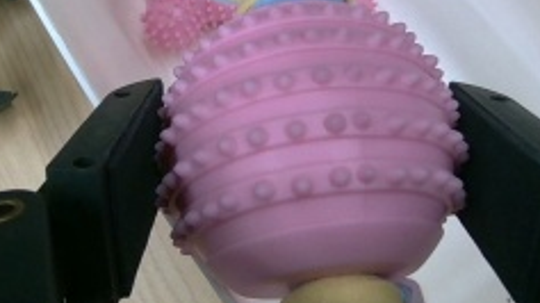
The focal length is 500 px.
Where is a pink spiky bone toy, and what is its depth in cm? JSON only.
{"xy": [313, 146], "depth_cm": 7.3}
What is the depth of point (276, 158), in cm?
7.4
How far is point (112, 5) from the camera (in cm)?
24.6
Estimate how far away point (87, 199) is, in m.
0.070
